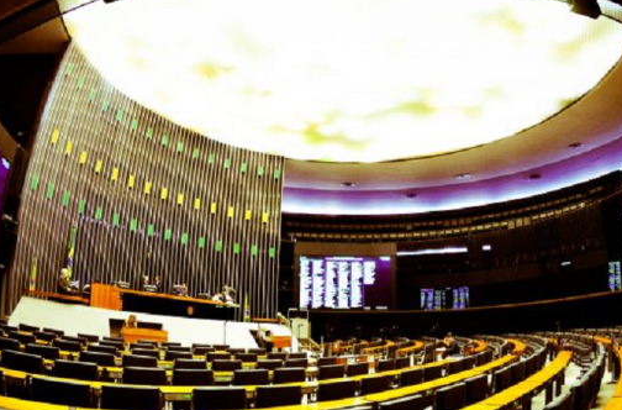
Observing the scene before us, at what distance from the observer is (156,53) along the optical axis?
43.8 feet

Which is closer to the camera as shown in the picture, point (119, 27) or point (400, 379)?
point (400, 379)

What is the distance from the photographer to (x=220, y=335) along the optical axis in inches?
496

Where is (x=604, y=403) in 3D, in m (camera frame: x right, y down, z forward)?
(3.51, 2.37, 5.40)

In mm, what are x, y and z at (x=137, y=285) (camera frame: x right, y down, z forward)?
(-5178, 2456, 15114)

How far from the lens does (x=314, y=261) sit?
2127cm

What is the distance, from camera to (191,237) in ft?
55.0

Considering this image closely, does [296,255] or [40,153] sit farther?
[296,255]

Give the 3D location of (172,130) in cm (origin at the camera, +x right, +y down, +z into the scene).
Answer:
(-459, -249, 1682)

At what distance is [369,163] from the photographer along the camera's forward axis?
63.2 feet

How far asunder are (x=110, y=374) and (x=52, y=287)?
8555 millimetres

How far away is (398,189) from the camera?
22.8 metres

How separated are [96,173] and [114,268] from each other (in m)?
2.76

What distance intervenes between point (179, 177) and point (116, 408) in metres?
13.7

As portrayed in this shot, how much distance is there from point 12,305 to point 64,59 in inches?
237

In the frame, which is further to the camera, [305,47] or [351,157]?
[351,157]

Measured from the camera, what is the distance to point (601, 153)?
1724 centimetres

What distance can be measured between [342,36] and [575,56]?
603cm

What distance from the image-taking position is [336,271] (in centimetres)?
2130

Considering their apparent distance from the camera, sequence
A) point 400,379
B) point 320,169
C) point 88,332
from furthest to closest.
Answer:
point 320,169
point 88,332
point 400,379

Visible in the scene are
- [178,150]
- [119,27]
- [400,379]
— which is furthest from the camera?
[178,150]

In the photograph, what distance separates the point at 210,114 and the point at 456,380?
43.7ft

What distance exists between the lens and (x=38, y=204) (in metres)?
12.4
